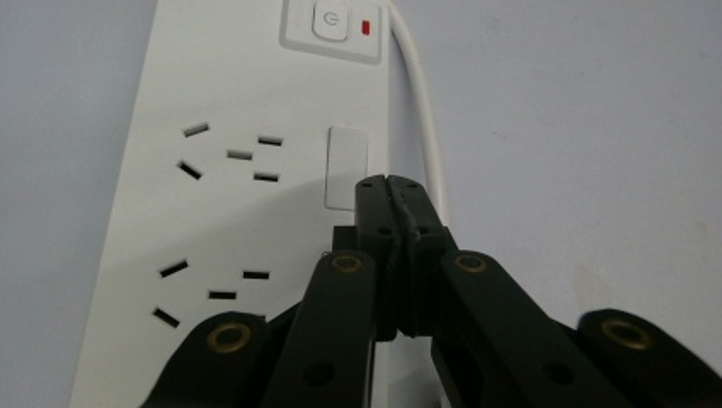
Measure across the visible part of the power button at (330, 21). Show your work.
Physical size ≈ 1.2 cm
Opposite edges: (314, 21), (346, 21)
Size in pixels = 346 − 314 = 32 px
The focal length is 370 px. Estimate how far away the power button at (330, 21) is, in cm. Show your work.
Distance = focal length × physical size ÷ size in pixels = 370 × 1.2 ÷ 32 = 13.9 cm
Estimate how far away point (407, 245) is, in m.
0.082
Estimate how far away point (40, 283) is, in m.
0.118
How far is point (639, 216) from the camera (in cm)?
19.1
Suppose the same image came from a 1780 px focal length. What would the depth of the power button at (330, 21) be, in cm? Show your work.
Distance = focal length × physical size ÷ size in pixels = 1780 × 1.2 ÷ 32 = 66.8 cm
